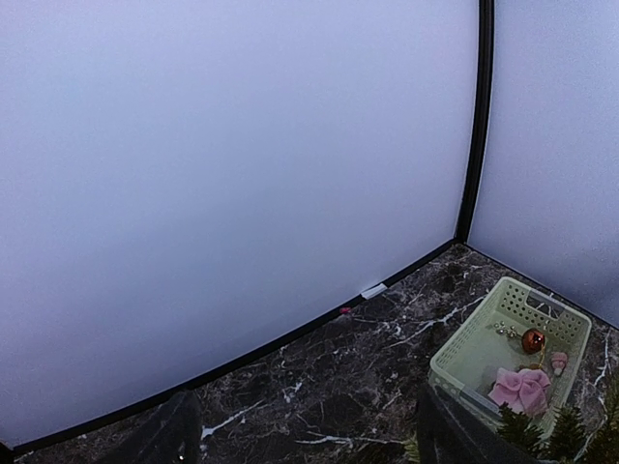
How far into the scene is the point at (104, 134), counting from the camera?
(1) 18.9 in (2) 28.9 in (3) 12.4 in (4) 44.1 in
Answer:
(3) 12.4 in
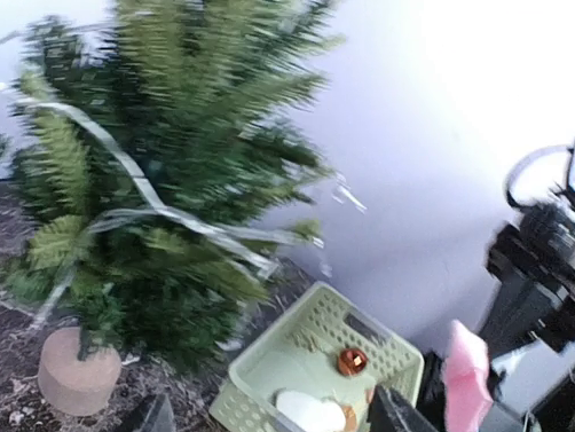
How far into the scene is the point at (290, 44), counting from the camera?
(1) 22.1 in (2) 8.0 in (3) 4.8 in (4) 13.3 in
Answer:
(2) 8.0 in
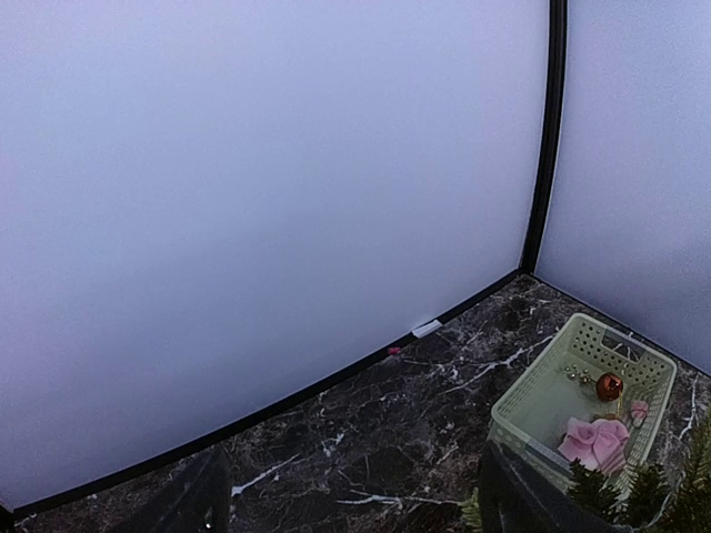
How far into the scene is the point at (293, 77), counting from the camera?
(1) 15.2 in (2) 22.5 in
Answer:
(1) 15.2 in
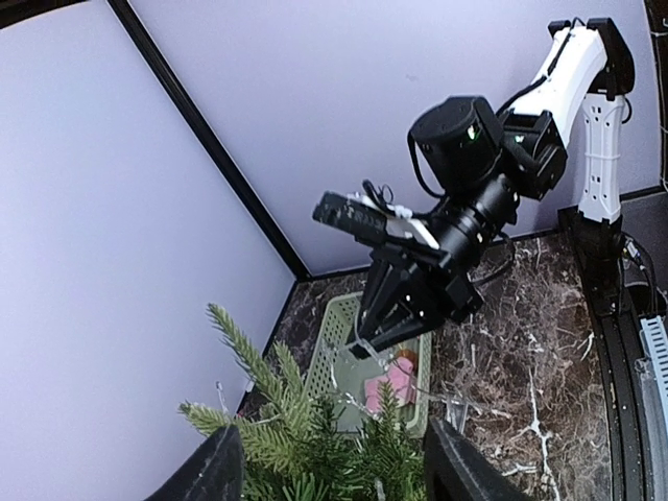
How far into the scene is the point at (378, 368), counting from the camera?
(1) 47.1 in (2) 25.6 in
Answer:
(2) 25.6 in
